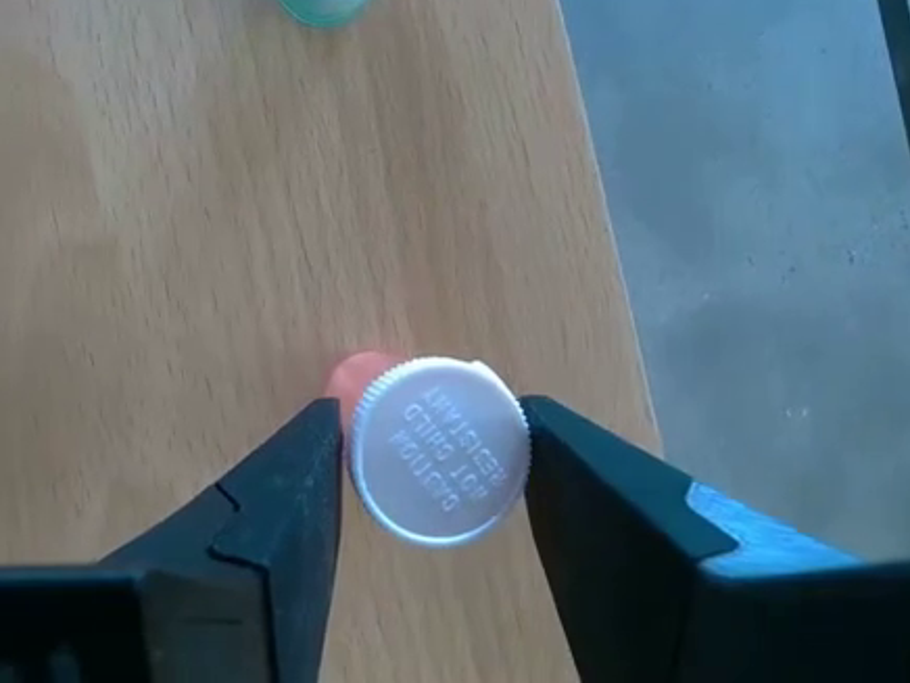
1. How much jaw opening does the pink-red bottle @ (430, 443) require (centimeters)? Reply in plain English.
Measured across, the pink-red bottle @ (430, 443) comes to 2.5cm.
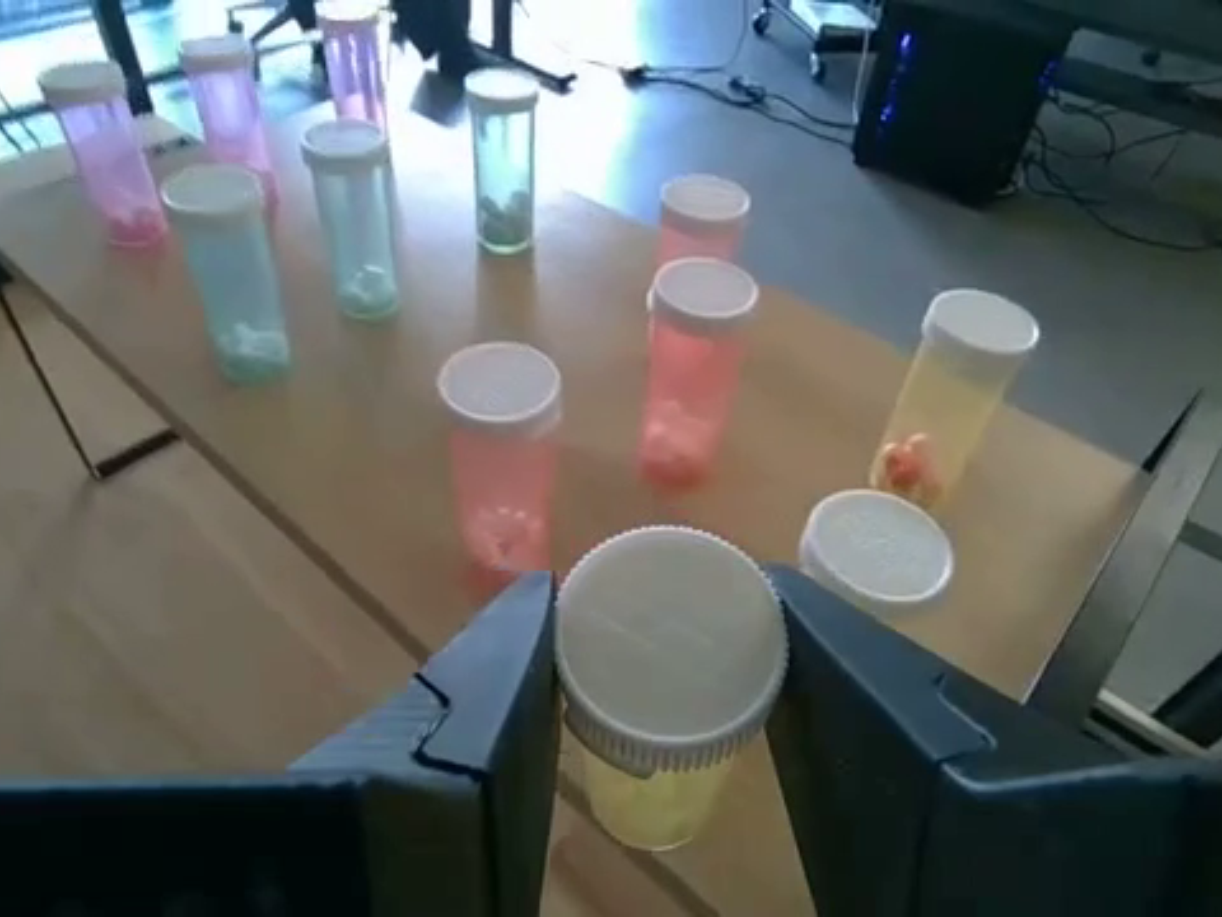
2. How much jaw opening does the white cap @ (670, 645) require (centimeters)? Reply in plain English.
Measured across, the white cap @ (670, 645) comes to 2.5cm.
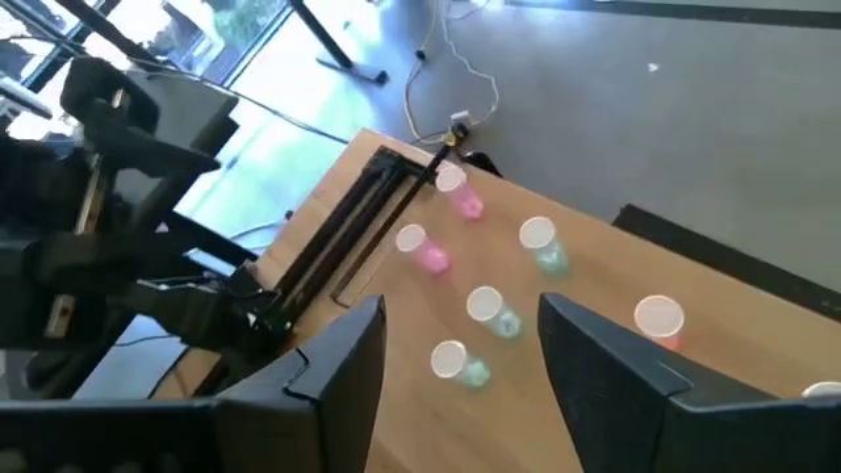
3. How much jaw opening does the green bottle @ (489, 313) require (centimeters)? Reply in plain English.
Measured across, the green bottle @ (489, 313) comes to 2.3cm.
